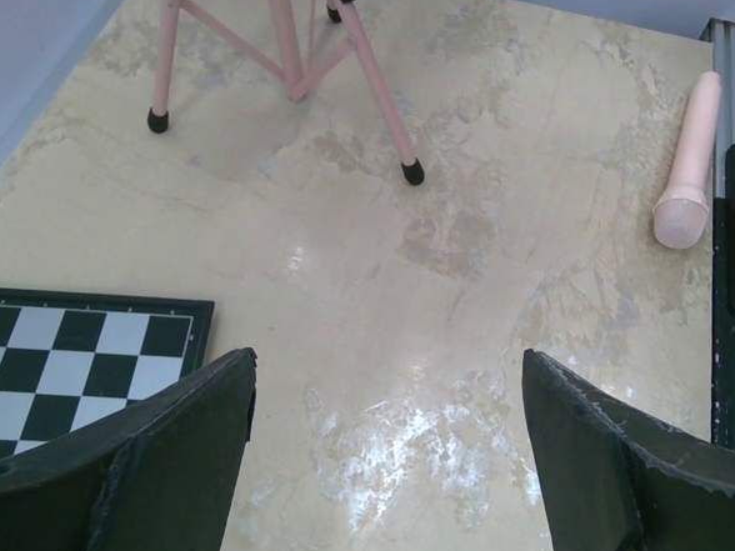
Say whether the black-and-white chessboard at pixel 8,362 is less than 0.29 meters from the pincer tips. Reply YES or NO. NO
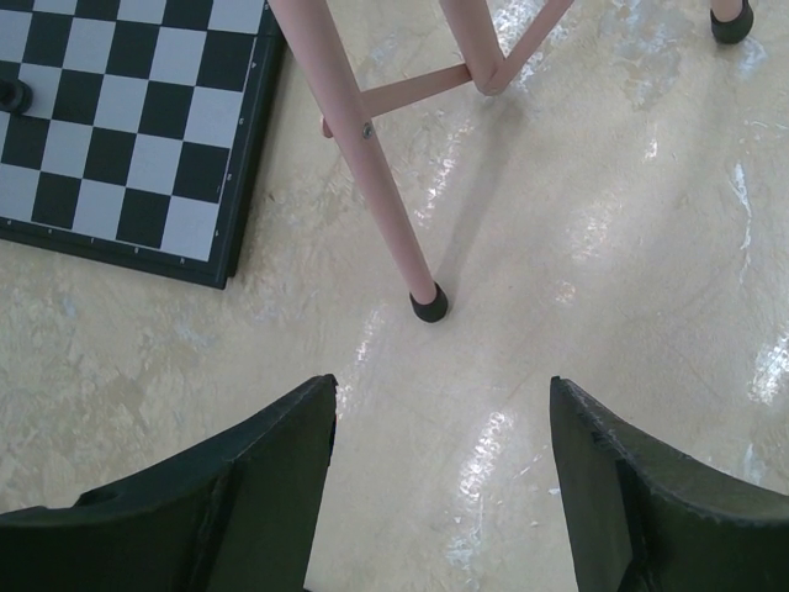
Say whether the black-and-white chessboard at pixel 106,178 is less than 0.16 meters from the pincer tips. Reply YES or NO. NO
